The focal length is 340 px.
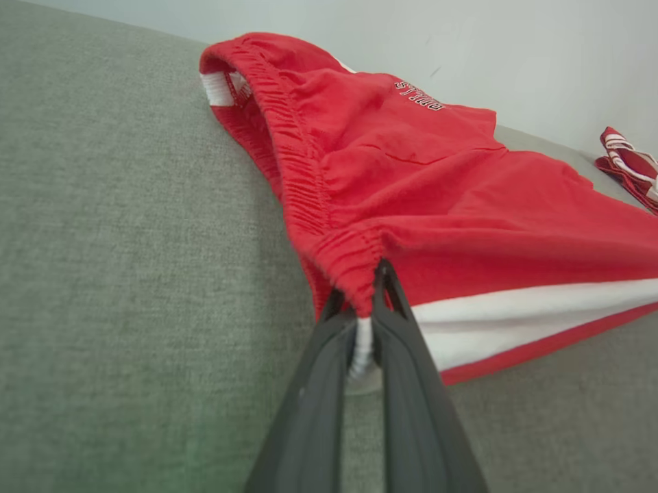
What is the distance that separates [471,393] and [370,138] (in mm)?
124

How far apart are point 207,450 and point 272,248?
0.070m

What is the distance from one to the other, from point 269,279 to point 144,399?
53mm

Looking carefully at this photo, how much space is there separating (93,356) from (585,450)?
7.12 inches

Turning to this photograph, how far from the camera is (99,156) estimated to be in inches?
5.62

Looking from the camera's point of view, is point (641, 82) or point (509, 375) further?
point (641, 82)

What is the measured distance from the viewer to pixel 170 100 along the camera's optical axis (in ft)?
0.596

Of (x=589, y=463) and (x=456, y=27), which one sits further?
(x=456, y=27)

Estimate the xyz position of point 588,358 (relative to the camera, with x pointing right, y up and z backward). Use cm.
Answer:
(12.8, -5.6, -15.3)

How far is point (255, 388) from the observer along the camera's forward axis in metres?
0.105

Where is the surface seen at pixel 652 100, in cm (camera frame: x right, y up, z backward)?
(60.6, 27.4, -54.6)

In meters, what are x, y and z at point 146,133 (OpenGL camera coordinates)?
(-0.085, 0.053, -0.159)

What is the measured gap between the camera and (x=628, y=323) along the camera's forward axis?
0.589 ft

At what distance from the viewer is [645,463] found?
132 millimetres

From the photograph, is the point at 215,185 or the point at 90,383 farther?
the point at 215,185

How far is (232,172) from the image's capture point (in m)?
0.158

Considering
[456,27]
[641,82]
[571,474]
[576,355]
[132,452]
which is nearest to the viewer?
[132,452]

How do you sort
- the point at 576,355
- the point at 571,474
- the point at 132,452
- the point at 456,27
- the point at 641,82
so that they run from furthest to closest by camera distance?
1. the point at 641,82
2. the point at 456,27
3. the point at 576,355
4. the point at 571,474
5. the point at 132,452

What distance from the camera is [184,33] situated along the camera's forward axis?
392 mm

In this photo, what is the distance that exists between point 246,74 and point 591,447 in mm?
220

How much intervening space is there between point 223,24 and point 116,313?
0.405m

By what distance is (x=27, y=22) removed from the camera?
20.1 cm

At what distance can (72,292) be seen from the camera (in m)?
0.107
